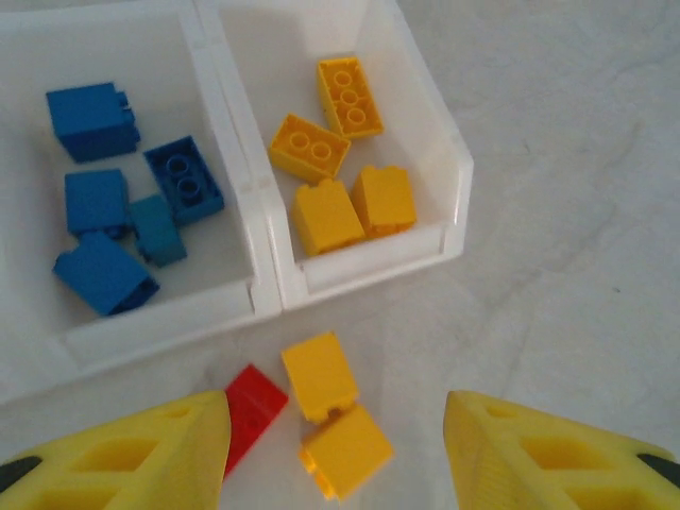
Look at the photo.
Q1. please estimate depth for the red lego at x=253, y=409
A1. The red lego at x=253, y=409 sits about 22.8 cm away.

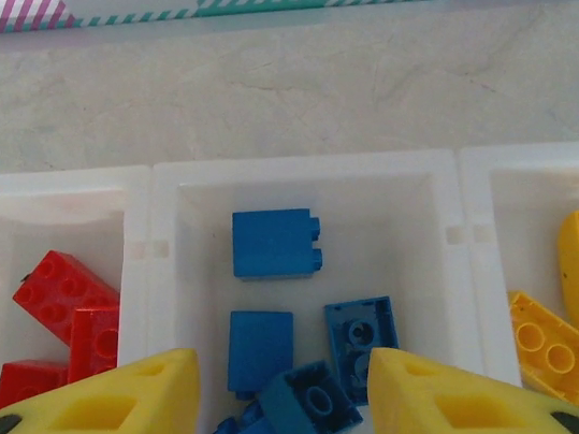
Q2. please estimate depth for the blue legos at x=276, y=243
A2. The blue legos at x=276, y=243 sits about 20.4 cm away.

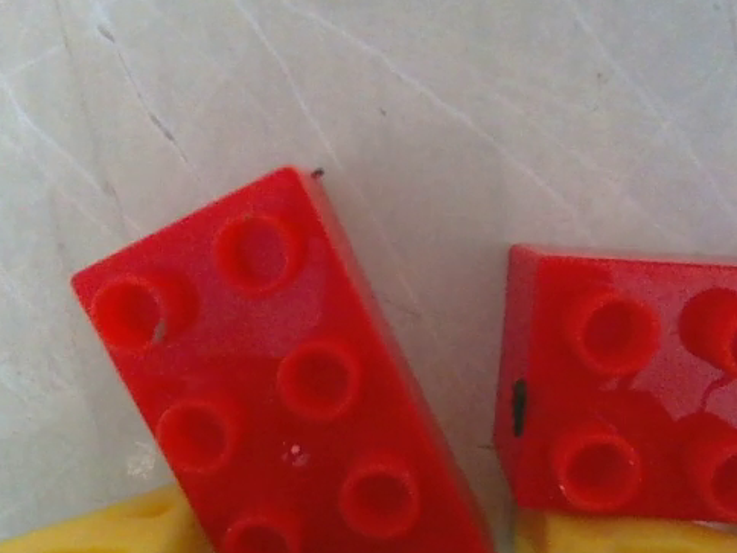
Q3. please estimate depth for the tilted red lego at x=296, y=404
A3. The tilted red lego at x=296, y=404 sits about 6.7 cm away.

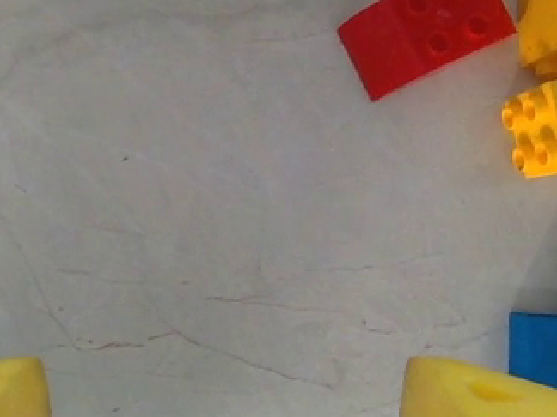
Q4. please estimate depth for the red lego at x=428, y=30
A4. The red lego at x=428, y=30 sits about 24.4 cm away.

